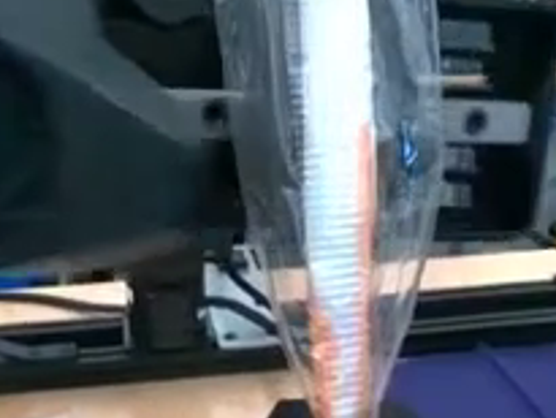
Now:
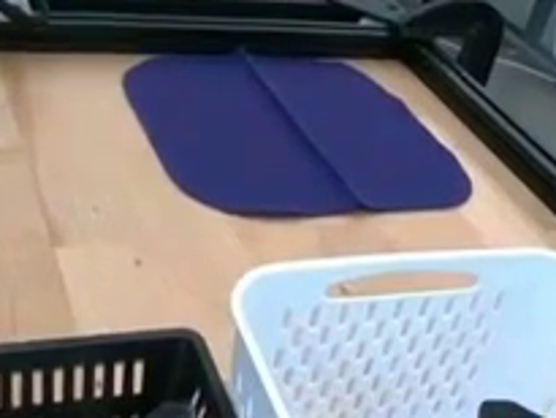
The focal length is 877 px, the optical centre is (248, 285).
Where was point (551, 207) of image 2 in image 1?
out of view
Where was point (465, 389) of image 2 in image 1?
out of view
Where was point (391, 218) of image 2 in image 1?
out of view
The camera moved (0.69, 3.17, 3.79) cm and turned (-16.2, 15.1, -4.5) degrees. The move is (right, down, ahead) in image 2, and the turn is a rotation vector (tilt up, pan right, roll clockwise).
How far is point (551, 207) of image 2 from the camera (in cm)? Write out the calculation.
In image 1: out of view, so can't triangulate
Depth by eye ~ 53.0 cm
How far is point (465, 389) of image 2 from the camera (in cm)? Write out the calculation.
In image 1: out of view, so can't triangulate
Depth by eye ~ 35.1 cm
